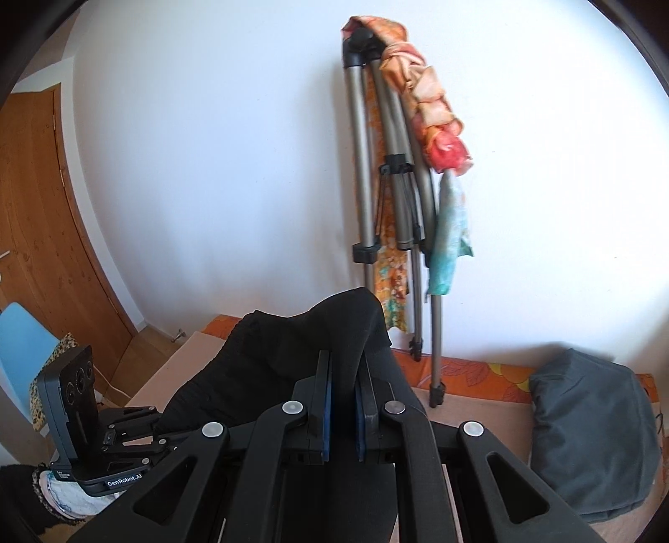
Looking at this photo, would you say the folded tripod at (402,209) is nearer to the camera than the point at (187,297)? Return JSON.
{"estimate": true}
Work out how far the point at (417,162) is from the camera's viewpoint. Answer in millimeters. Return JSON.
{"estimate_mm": 204}
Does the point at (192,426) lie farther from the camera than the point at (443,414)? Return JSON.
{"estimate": false}
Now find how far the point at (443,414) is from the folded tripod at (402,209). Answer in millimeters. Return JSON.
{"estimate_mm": 300}
